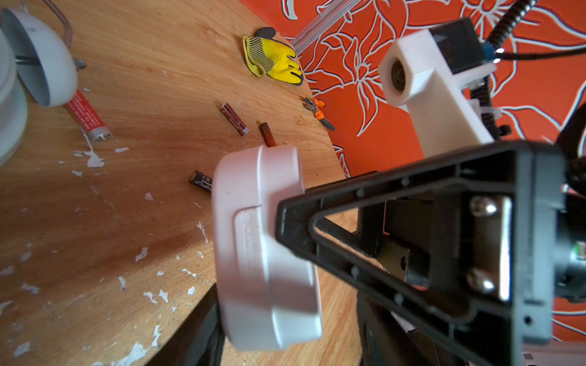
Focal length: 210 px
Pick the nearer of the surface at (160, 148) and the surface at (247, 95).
the surface at (160, 148)
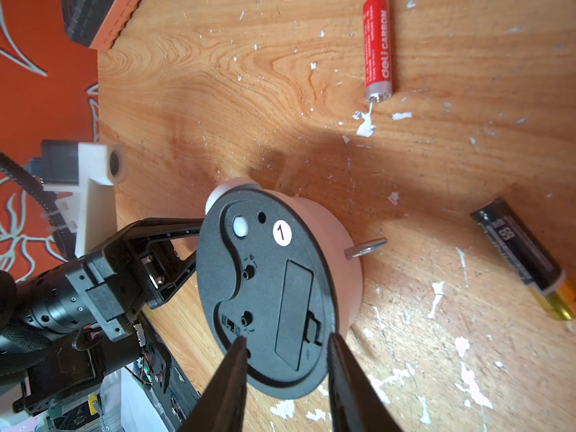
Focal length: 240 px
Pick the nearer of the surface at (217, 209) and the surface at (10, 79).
the surface at (217, 209)
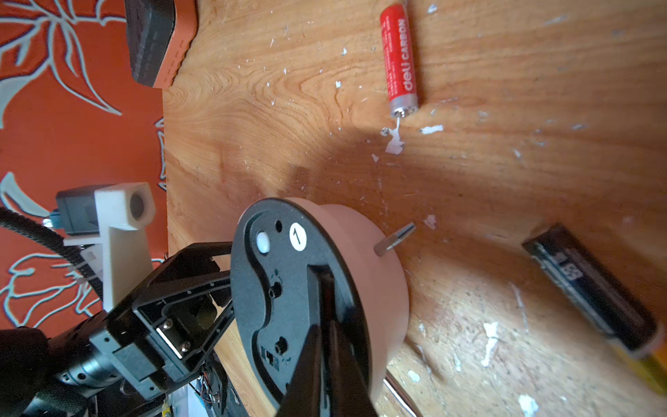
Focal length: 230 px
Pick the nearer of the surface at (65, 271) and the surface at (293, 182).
the surface at (293, 182)
